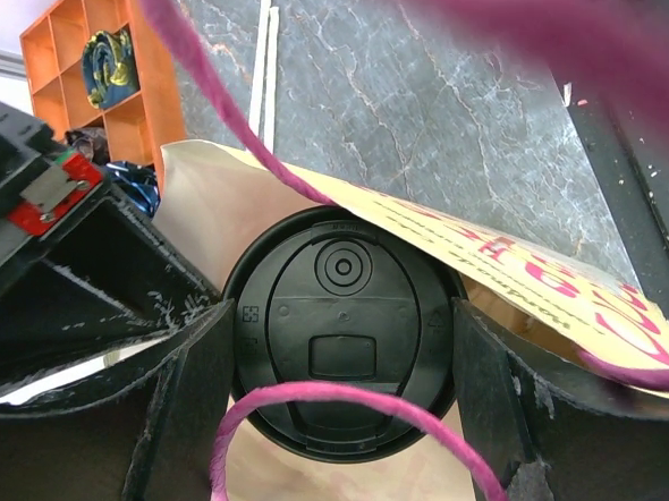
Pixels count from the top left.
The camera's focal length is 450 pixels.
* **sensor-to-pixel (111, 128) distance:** 57.6 centimetres.
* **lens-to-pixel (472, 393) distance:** 12.3 centimetres.
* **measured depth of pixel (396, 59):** 40.0 centimetres.
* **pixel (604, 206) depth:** 32.1 centimetres.
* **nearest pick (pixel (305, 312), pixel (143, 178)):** Pixel (305, 312).
